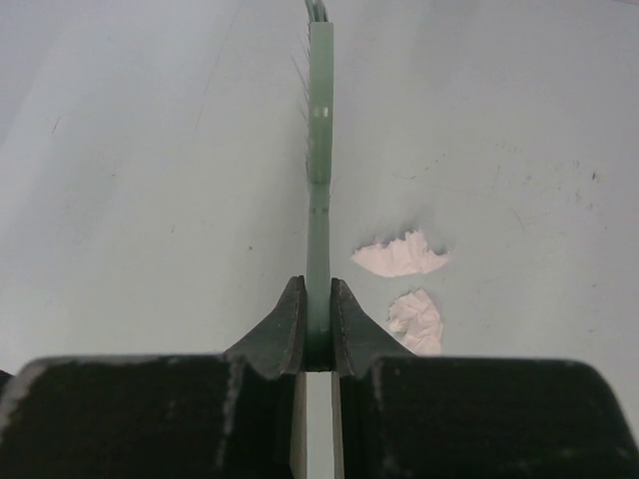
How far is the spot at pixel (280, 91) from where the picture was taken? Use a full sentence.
The camera sees the spot at pixel (280, 91) at a depth of 51.4cm.

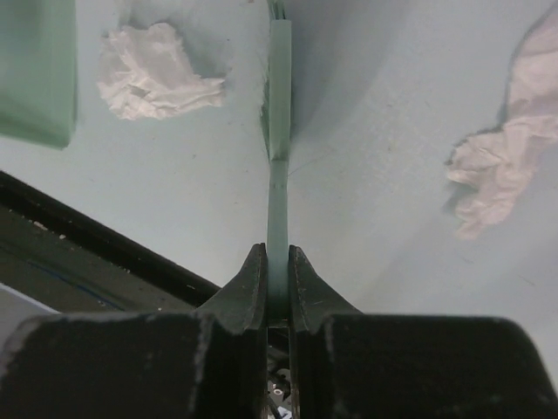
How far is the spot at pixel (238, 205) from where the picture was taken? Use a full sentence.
The camera sees the spot at pixel (238, 205) at a depth of 30.7cm.

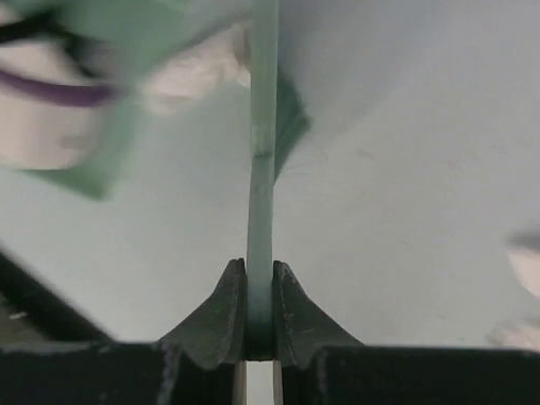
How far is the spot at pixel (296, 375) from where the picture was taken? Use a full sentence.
The camera sees the spot at pixel (296, 375) at a depth of 4.1cm.

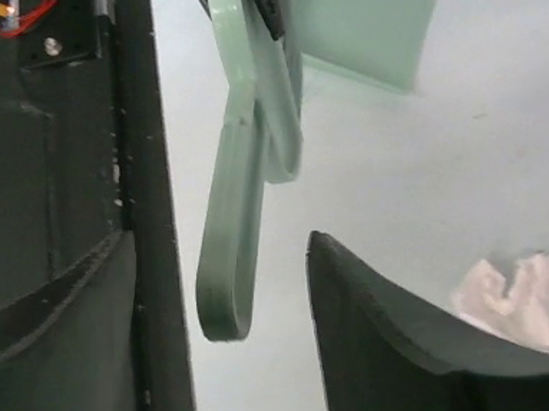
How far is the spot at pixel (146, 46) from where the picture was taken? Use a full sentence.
The camera sees the spot at pixel (146, 46) at a depth of 47.5cm.

